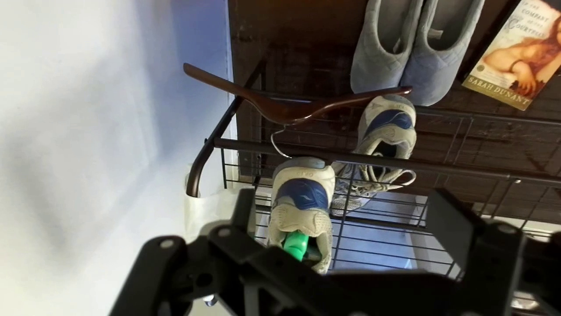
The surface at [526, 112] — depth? 650 millimeters
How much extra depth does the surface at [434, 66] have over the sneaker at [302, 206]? 191 millimeters
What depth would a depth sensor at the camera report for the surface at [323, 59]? 675 millimeters
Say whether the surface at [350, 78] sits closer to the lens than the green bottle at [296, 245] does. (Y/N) N
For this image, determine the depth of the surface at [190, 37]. 1008 millimeters
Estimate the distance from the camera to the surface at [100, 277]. 737 millimeters
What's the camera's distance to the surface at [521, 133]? 691 millimeters
